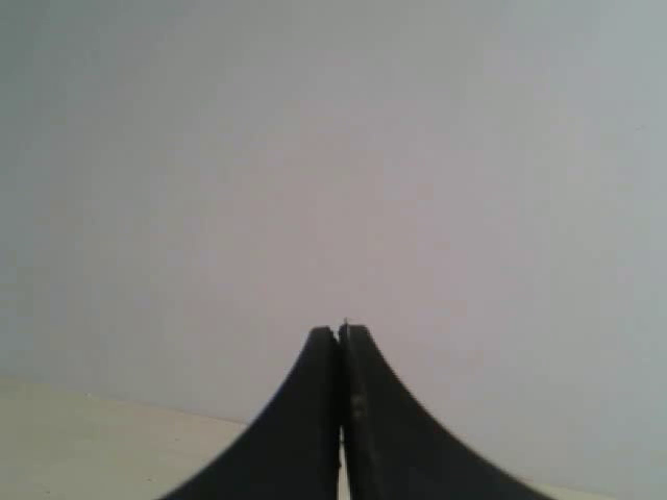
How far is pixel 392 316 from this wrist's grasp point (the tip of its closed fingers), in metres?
0.58

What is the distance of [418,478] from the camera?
0.06m

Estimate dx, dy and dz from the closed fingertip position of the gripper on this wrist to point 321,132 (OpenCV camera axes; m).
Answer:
(-0.014, -0.146, 0.501)

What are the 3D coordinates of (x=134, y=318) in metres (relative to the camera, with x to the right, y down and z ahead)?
(-0.245, 0.114, 0.643)

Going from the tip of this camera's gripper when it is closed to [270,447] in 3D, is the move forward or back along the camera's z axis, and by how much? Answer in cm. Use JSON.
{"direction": "back", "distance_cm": 4.9}

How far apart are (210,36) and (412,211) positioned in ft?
1.05

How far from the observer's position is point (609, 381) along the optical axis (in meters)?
0.74

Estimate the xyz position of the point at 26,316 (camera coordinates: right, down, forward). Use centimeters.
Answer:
(-37.1, 10.8, 63.0)

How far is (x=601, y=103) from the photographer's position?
66.0cm

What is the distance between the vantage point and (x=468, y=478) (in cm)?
6.1

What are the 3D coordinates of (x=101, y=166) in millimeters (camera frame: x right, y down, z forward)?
(-270, -71, 606)

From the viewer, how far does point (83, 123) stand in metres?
0.59

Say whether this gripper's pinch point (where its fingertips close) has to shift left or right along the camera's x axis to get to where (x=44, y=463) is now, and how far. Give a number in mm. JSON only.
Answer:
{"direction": "left", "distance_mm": 279}

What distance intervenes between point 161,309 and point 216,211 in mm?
143

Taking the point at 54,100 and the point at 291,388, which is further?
the point at 54,100

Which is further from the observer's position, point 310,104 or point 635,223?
point 635,223

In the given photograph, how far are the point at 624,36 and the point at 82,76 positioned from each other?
0.65 metres

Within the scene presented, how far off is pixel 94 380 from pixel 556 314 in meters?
0.62

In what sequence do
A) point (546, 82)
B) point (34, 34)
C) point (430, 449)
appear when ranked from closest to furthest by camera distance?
point (430, 449) < point (34, 34) < point (546, 82)

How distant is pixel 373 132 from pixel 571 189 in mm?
276

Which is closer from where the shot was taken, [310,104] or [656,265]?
[310,104]

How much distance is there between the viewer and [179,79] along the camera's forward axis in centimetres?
59.1

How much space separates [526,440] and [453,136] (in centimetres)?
44.8

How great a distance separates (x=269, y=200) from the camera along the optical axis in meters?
0.63

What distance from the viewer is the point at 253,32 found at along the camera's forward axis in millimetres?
588

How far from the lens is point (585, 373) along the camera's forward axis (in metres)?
0.73

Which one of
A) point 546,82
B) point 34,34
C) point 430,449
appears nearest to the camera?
point 430,449
